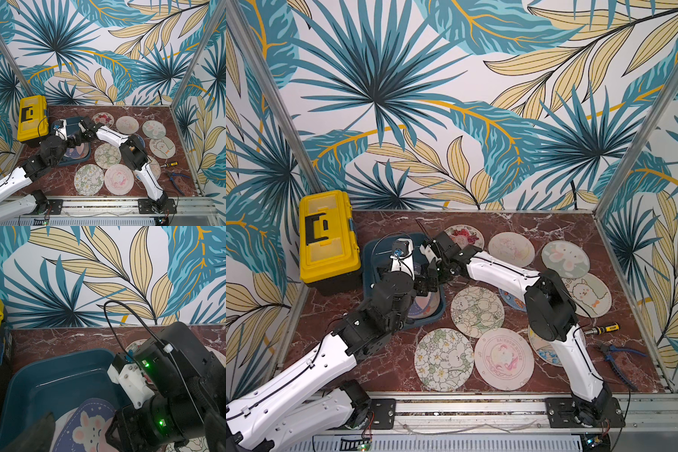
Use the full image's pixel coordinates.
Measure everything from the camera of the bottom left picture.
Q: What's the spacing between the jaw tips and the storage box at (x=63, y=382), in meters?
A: 0.376
